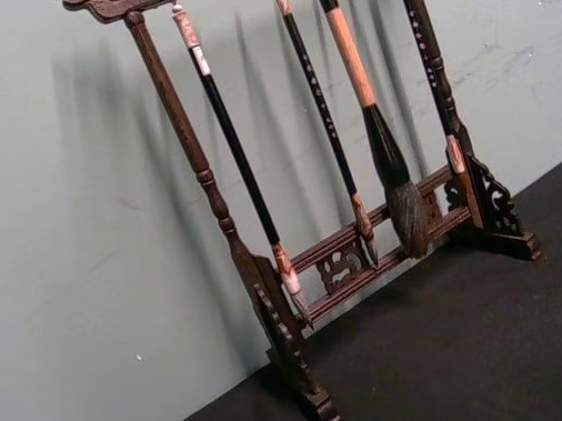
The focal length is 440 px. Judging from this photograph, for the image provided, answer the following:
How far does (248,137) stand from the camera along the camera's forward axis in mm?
452

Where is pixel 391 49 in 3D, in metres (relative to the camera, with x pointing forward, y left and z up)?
(0.505, -0.129, 0.189)

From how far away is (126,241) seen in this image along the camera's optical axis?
422 millimetres

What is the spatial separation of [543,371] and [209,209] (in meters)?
0.326

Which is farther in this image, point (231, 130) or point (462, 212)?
point (462, 212)

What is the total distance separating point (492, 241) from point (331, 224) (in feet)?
0.588

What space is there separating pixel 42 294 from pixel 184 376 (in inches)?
6.42

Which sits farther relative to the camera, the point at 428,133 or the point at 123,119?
the point at 428,133

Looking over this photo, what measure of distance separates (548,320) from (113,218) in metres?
0.412

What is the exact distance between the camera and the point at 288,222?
18.77 inches

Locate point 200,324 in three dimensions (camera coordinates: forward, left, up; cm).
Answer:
(45.8, 8.4, -11.8)

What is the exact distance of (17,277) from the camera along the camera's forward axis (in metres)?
0.392

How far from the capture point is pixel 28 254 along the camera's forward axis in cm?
39.3

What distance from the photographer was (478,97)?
0.558m

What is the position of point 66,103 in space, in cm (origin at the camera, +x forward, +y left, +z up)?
(38.7, 19.7, 9.8)

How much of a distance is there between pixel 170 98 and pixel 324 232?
240 mm

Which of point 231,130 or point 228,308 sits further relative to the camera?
point 228,308

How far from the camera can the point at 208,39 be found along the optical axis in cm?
42.2

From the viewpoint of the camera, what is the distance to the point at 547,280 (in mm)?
446

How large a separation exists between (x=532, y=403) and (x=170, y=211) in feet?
1.140

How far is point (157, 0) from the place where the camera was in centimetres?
31.3
